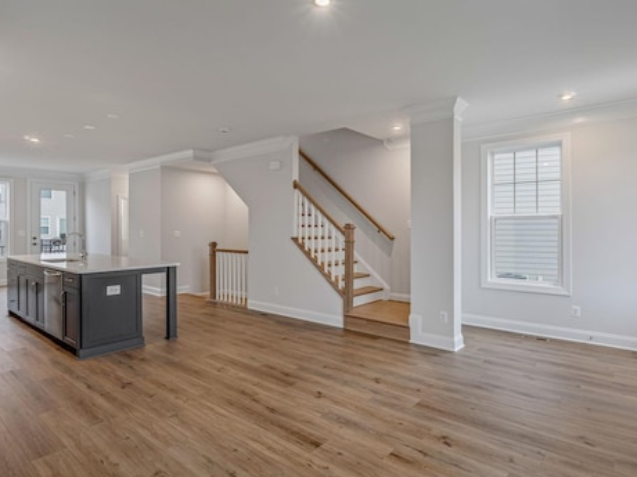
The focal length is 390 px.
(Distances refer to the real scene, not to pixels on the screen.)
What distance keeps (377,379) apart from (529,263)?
260cm

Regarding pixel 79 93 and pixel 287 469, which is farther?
pixel 79 93

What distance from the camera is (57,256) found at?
5.74 m

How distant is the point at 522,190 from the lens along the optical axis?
4684mm

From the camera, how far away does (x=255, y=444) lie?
7.61 feet

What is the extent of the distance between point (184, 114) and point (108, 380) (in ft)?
9.69

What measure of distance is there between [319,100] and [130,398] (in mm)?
3168

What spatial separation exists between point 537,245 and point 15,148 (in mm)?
7961

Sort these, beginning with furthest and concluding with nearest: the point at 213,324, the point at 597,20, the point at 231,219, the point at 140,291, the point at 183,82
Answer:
the point at 231,219, the point at 213,324, the point at 140,291, the point at 183,82, the point at 597,20

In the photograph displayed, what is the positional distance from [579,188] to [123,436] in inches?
188

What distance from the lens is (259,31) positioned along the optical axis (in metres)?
2.69

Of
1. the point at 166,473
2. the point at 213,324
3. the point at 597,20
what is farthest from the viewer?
the point at 213,324

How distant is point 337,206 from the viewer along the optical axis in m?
6.60

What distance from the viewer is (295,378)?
3363mm

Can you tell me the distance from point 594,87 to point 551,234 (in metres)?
1.62

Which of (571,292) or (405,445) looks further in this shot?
(571,292)

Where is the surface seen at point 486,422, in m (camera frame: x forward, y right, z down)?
(2.52, 1.11, 1.22)

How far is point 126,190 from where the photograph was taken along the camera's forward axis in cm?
912

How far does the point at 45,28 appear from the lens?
2722 millimetres

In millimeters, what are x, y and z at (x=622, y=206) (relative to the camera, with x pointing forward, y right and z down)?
(3974, 3169, -329)

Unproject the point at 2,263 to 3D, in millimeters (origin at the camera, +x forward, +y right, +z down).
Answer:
(8597, -6641, 537)

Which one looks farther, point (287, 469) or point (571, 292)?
point (571, 292)

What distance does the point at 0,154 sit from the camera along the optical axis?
7.15m
